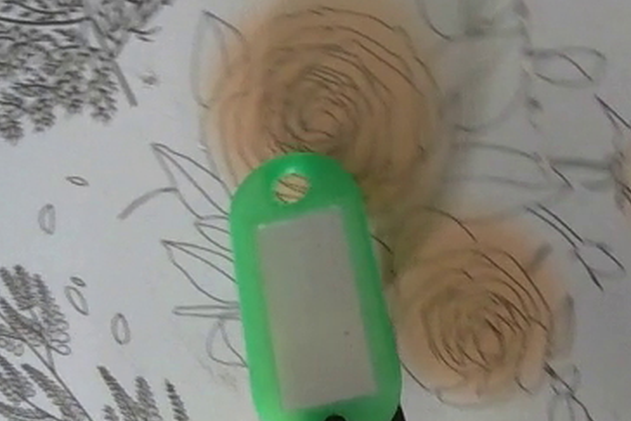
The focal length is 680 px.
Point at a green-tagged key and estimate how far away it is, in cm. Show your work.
Location: (319, 336)
Edge pixels: (241, 307), (381, 288)
Size in the image = sqrt((381 - 241)^2 + (307 - 288)^2) = 141 px
True size ≈ 2.2 cm
Depth = focal length * true size / size in the image = 680 * 2.2 / 141 = 10.6 cm
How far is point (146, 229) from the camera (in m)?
0.122
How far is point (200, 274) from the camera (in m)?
0.121
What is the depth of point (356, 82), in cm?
11.2
